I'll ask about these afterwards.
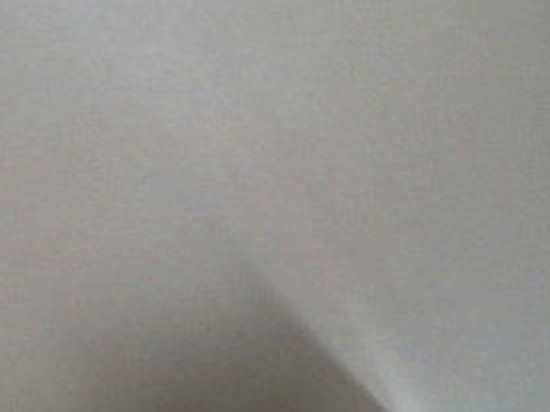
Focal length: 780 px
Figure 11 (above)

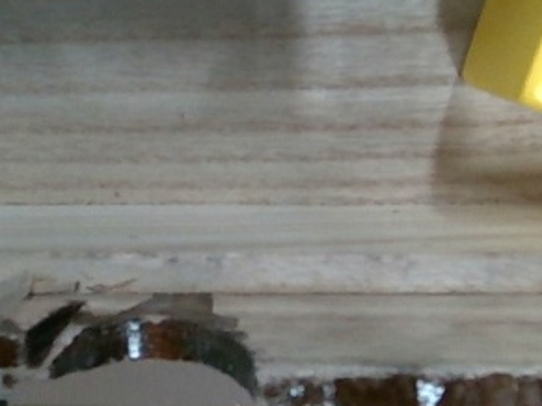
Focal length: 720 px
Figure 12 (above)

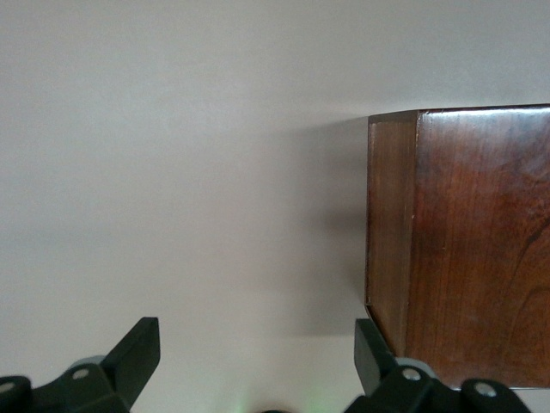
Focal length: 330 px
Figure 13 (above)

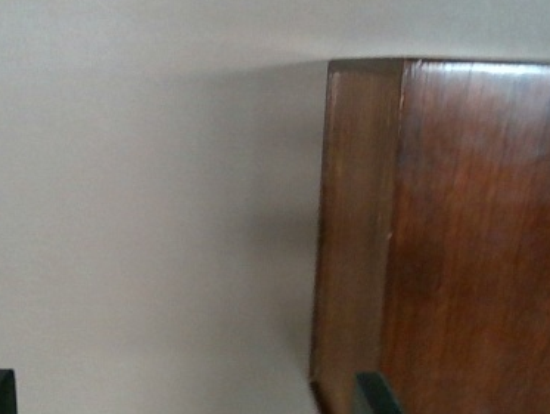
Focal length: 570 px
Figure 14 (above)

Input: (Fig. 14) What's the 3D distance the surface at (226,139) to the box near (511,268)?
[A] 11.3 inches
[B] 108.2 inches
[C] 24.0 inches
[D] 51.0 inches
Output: A
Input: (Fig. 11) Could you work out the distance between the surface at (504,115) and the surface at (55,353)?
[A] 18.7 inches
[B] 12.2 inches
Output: B
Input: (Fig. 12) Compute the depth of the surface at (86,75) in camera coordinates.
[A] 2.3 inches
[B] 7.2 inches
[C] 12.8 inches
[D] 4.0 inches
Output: B
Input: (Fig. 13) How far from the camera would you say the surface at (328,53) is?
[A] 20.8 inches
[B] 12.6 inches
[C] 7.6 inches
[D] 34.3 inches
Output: A
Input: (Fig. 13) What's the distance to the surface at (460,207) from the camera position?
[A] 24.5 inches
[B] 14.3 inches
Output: B
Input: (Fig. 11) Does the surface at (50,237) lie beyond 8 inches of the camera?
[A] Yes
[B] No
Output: A
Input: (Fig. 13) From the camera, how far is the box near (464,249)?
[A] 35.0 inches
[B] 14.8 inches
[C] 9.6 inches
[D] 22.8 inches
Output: B
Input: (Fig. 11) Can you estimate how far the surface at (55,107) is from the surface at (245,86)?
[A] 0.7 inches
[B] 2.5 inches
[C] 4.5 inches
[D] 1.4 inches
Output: C
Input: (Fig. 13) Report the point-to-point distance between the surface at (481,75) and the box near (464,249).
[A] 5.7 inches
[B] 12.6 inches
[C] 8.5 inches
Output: B
